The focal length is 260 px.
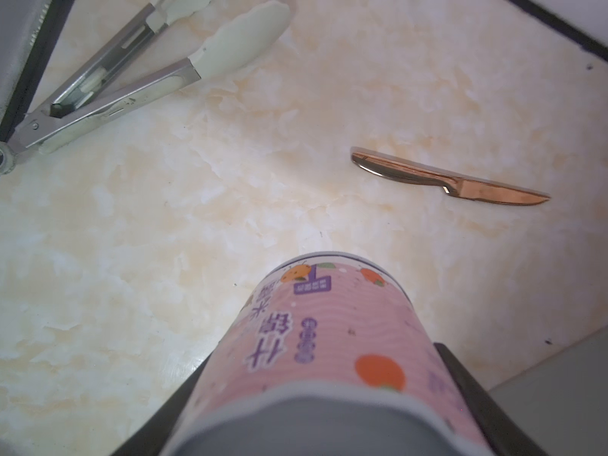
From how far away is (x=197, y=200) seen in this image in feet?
0.767

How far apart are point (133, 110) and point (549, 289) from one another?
0.437 metres

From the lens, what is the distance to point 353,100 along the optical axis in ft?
0.771

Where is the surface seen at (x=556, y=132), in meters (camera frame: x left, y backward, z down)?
(-0.271, -0.247, -0.096)

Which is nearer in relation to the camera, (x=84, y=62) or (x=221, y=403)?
(x=221, y=403)

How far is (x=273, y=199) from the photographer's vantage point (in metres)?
0.237

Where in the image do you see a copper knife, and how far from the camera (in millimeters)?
(449, 183), 240 millimeters

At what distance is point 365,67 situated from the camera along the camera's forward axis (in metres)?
0.234

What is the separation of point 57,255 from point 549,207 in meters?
0.469

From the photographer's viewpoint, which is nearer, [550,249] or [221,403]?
[221,403]

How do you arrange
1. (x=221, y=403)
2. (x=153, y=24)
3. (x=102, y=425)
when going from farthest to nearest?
(x=102, y=425), (x=153, y=24), (x=221, y=403)

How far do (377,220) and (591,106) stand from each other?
0.269m

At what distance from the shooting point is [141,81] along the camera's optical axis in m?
0.207

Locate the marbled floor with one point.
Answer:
(152, 236)

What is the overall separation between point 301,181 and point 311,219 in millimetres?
34

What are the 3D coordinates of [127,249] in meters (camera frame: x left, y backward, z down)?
(0.149, -0.233, 0.016)

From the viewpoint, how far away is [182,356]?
24.0 centimetres

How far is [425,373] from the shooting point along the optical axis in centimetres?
6.4

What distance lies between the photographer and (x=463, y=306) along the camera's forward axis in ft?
0.825
